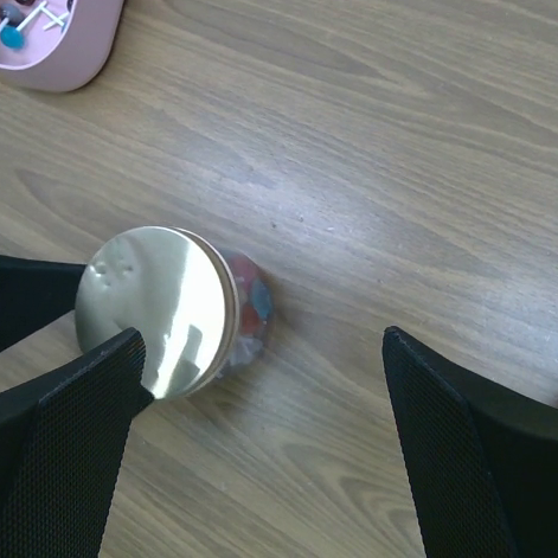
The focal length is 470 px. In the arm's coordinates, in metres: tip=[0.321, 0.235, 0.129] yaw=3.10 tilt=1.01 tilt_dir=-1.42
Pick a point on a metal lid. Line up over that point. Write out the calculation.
Metal lid: pixel (155, 280)
Spot straight below the gripper: (330, 332)
Error right in the picture ≈ -0.061 m
Error up in the picture ≈ 0.024 m
Picture right, in the arm's axes = (cos(yaw), sin(yaw)) = (cos(3.10), sin(3.10)) = (-0.999, 0.042)
Picture up, in the arm's axes = (-sin(yaw), cos(yaw)) = (-0.042, -0.999)
Move = error right × picture right + error up × picture up = -0.061 × (-0.999, 0.042) + 0.024 × (-0.042, -0.999) = (0.060, -0.027) m
Goal = tip + move = (0.321, 0.235) + (0.060, -0.027) = (0.381, 0.208) m
Length of the move = √(0.060² + (-0.027)²) = 0.066 m
Lined up already (within 0.02 m)? 0.066 ≥ 0.02, so no
